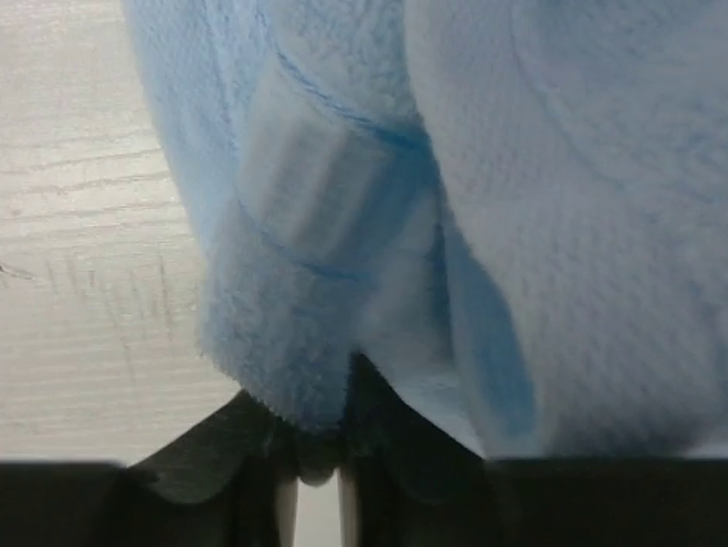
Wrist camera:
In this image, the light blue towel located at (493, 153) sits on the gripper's right.
